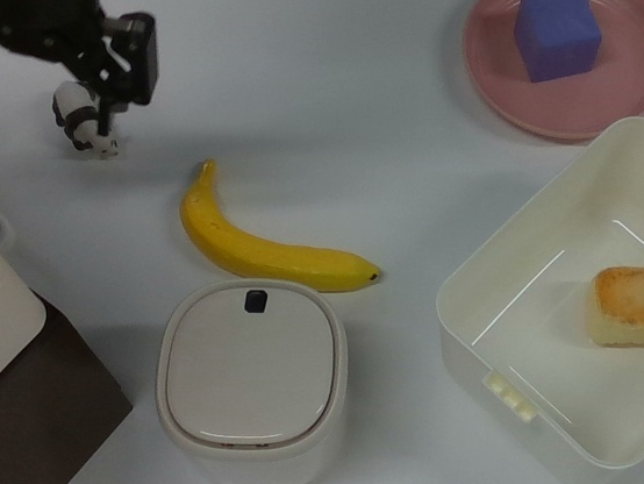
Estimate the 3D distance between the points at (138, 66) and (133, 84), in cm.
1.8
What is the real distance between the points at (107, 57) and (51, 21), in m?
0.077
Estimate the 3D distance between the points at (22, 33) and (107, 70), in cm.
6.3
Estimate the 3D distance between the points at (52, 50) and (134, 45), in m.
0.051
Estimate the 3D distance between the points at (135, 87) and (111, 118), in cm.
4.6
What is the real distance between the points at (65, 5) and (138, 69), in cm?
7.0
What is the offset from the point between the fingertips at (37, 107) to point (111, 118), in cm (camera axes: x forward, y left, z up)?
-0.8, -5.3, -0.8
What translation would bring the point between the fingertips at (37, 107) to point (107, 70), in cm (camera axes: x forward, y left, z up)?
-2.5, -5.6, 2.1
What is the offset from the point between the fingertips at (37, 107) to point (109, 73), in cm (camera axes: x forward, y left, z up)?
-2.5, -5.7, 1.9
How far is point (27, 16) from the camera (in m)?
0.596
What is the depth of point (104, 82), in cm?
67.2
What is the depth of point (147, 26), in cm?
65.2
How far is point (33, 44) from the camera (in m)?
0.650
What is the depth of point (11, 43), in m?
0.652
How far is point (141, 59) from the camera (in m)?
0.652
